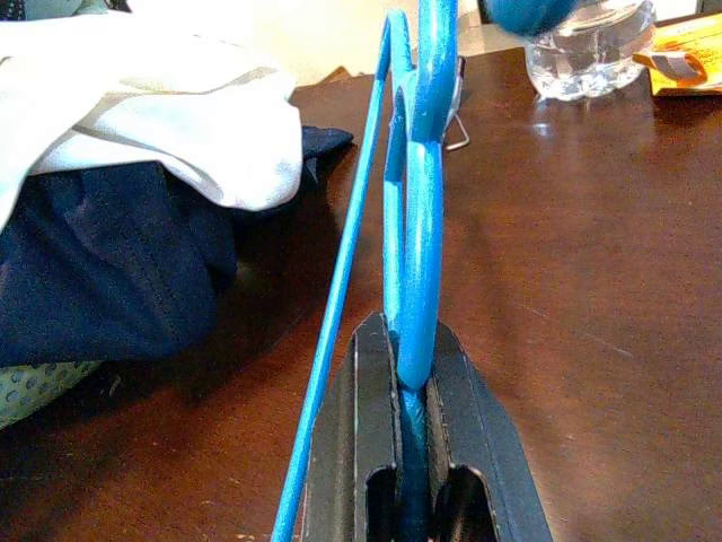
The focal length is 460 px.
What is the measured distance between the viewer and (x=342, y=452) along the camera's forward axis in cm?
6.9

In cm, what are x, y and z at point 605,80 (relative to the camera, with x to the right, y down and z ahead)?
(17.8, -13.8, 34.1)

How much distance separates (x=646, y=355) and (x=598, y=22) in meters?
0.242

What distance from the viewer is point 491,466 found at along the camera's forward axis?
0.065 metres

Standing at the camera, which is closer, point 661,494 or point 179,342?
point 661,494

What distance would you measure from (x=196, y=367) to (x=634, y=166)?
0.283 m

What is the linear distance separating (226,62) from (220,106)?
28 mm

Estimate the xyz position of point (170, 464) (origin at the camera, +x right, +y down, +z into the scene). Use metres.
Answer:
(-0.092, 0.094, 0.215)

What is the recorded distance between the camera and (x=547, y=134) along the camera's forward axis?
33.1 centimetres

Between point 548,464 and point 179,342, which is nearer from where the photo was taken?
point 548,464

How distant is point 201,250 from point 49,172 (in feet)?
0.218

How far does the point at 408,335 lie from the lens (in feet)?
0.250

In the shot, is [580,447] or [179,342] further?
[179,342]

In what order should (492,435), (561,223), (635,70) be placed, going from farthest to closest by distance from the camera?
1. (635,70)
2. (561,223)
3. (492,435)

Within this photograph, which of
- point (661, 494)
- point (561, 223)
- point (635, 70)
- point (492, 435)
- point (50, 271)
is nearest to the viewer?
point (492, 435)

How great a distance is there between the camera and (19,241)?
17.6cm

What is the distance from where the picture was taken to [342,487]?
6.4cm

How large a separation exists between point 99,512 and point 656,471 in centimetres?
22.9

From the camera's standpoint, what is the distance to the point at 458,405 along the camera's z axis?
7.4 cm

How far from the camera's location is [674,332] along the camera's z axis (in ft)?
0.618

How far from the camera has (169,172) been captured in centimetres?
19.6

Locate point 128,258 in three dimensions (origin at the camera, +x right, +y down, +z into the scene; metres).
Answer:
(-0.102, -0.003, 0.195)

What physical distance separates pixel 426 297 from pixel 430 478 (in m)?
0.029
